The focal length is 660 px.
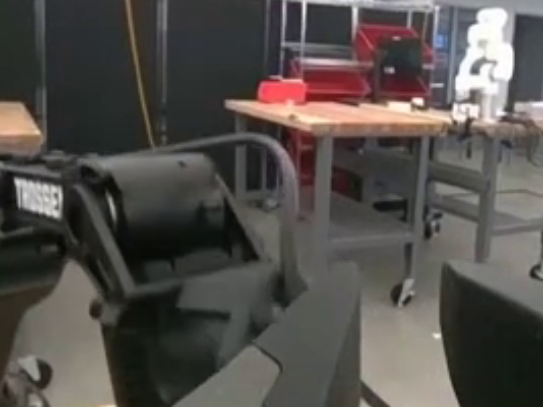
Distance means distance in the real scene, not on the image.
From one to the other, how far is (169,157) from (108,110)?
464.7cm

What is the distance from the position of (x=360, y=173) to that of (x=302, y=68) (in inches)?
49.65

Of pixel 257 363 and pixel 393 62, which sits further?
pixel 393 62

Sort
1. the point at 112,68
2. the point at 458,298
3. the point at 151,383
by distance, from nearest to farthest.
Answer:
the point at 458,298 < the point at 151,383 < the point at 112,68

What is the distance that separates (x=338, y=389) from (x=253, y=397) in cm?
1.1

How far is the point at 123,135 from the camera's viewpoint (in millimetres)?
4855

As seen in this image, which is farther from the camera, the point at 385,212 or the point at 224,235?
the point at 385,212

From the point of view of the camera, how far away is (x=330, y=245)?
11.334ft

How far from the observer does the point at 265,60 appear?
17.196ft

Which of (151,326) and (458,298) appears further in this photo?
(151,326)

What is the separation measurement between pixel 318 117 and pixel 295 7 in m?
2.278

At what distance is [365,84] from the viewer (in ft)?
16.154

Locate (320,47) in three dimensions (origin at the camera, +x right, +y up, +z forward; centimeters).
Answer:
(40.8, 126.7, 529.3)

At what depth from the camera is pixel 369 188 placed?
418.6 centimetres

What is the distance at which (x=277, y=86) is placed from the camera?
13.266 feet

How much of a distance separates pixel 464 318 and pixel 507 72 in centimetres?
363.6

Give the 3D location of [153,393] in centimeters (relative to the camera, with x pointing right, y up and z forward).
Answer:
(-4.9, -8.0, 29.0)

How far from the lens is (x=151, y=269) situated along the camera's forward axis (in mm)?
323

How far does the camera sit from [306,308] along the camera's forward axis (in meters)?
0.087

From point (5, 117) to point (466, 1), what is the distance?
4.094 meters

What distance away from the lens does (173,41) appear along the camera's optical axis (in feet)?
16.285

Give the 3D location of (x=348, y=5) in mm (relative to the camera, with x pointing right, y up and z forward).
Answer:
(661, 1674, 5449)

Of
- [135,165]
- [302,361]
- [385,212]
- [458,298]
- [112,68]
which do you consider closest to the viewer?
[302,361]
